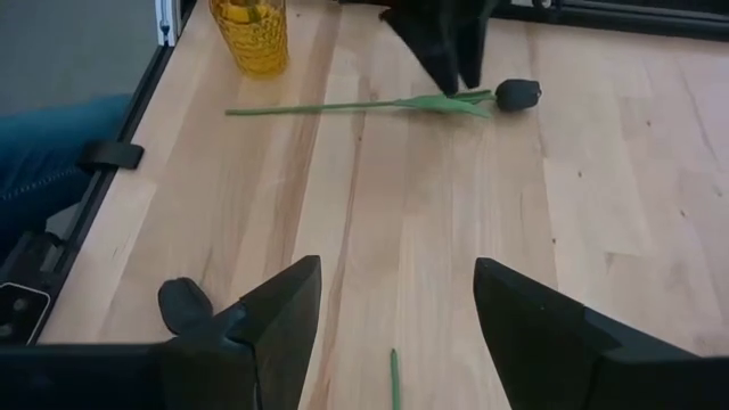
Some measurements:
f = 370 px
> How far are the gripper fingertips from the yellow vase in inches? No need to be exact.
13
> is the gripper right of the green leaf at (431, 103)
no
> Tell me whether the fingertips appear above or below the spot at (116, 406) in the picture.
above
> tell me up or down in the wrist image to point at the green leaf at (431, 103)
up
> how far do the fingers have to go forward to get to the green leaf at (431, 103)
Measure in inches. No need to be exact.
12
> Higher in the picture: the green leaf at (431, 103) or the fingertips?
the green leaf at (431, 103)
